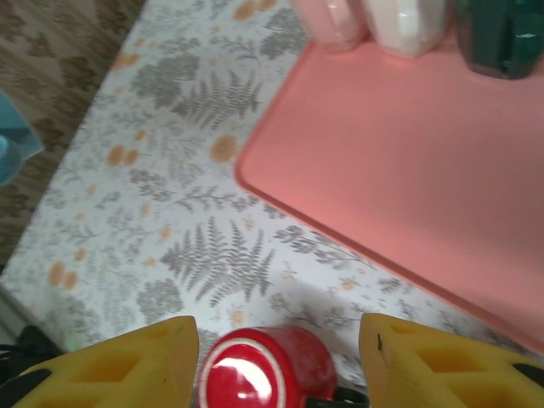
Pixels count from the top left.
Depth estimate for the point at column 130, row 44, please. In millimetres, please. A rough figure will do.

about 631 millimeters

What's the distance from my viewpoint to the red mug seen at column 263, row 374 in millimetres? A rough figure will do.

about 224 millimeters

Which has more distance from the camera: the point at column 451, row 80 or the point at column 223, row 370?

the point at column 451, row 80

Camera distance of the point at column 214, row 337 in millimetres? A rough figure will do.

about 347 millimeters

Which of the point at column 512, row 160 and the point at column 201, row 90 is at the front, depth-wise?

the point at column 512, row 160

